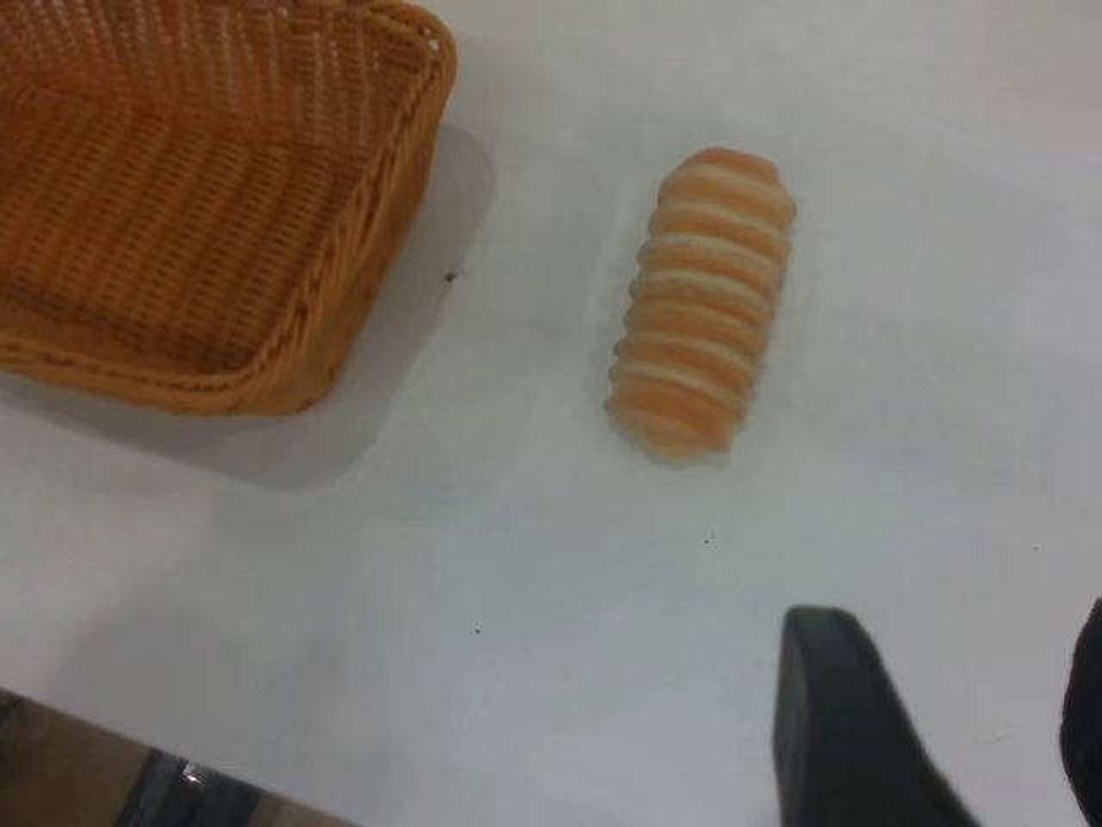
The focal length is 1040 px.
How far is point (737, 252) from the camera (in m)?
0.45
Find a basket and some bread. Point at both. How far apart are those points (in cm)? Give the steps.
Basket: pixel (216, 162), depth ~ 54.5 cm
Bread: pixel (706, 288), depth ~ 44.4 cm
Difference in the image plane ~ 25.0 cm
Depth difference = 54.5 - 44.4 = 10.1 cm
Total distance = sqrt(difference in the image plane**2 + depth difference**2) = sqrt(25.0**2 + 10.1**2) = 27.0 cm
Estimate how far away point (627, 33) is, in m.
0.55
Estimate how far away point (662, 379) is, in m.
0.43
